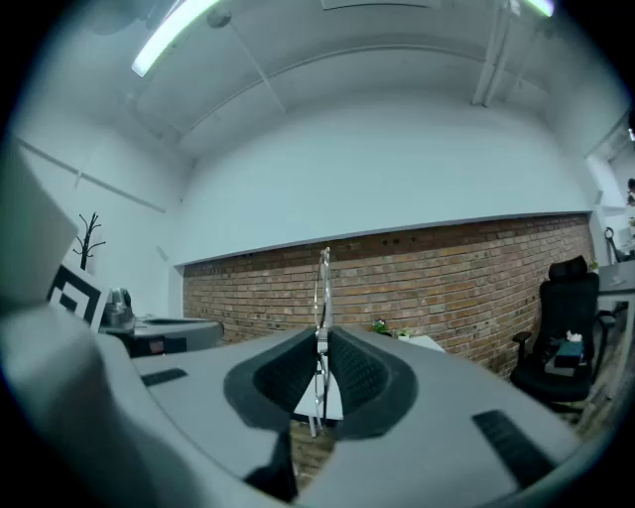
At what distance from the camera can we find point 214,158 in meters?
1.634

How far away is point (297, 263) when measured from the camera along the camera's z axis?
1101mm

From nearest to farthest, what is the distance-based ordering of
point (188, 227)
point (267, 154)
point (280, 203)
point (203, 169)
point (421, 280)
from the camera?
1. point (421, 280)
2. point (280, 203)
3. point (267, 154)
4. point (188, 227)
5. point (203, 169)

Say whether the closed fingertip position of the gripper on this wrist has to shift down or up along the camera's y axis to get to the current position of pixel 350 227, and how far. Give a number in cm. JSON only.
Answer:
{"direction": "up", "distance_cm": 20.1}

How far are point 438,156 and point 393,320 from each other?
46.65 inches

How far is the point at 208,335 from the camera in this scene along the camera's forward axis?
12.3cm

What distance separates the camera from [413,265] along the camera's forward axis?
0.864 m

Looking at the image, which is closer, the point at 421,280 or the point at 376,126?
the point at 421,280

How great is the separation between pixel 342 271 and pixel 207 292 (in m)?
1.409

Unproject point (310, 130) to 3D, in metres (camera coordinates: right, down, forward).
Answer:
(-0.093, -1.144, 1.175)

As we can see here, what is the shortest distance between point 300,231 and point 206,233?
3.463 ft

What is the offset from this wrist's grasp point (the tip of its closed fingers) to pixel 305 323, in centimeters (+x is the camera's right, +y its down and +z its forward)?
(-9.7, 44.8, 87.8)

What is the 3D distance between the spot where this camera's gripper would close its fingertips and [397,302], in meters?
0.923

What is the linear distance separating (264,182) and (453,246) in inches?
60.20

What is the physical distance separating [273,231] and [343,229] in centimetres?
50.0

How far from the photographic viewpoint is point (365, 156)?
0.953m

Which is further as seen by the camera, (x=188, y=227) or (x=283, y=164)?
(x=188, y=227)

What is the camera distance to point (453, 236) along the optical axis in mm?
809

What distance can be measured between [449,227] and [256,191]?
59.74 inches

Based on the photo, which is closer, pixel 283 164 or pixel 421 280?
pixel 421 280

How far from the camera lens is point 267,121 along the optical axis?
4.754 feet

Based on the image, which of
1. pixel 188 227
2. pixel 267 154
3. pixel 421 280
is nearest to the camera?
pixel 421 280

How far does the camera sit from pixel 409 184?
82.7 cm

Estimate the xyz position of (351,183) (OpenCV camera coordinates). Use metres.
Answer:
(0.213, -0.465, 0.940)

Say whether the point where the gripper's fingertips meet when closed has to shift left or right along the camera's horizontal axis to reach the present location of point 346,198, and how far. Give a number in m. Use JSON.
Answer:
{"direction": "right", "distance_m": 0.180}

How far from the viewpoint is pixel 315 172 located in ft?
3.426

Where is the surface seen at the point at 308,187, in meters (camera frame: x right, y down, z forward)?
(-0.086, -0.473, 1.031)
